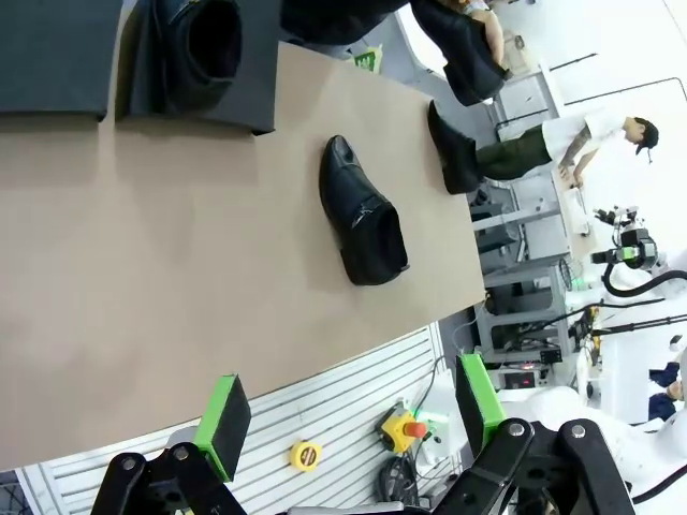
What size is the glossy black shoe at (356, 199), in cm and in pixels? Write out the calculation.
True size ≈ 26.9 cm
Endpoints: (334, 136), (386, 282)
Size in the image = √((386 - 334)² + (282 - 136)²) = 155 px
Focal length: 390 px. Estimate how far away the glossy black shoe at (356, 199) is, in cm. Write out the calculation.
Depth = focal length · true size / size in the image = 390 · 26.9 / 155 = 67.7 cm
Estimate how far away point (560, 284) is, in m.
2.312
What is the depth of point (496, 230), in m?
2.789
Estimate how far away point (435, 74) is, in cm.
112.9
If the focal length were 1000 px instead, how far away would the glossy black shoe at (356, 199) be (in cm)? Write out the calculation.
Depth = focal length · true size / size in the image = 1000 · 26.9 / 155 = 173.5 cm
